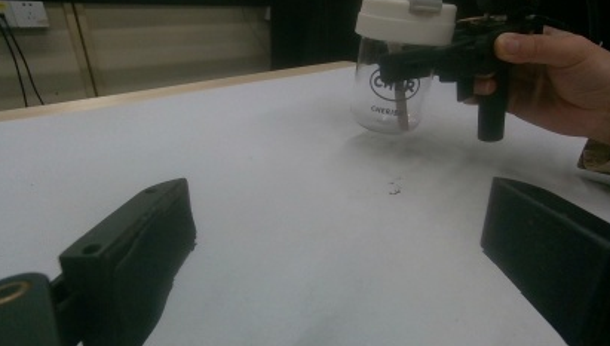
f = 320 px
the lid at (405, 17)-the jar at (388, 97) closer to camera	the lid
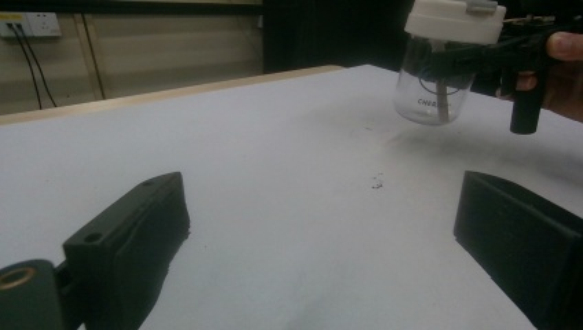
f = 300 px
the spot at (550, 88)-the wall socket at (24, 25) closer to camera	the spot at (550, 88)
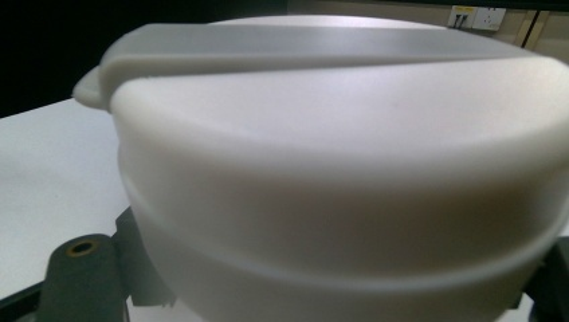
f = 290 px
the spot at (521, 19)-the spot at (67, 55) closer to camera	the spot at (67, 55)
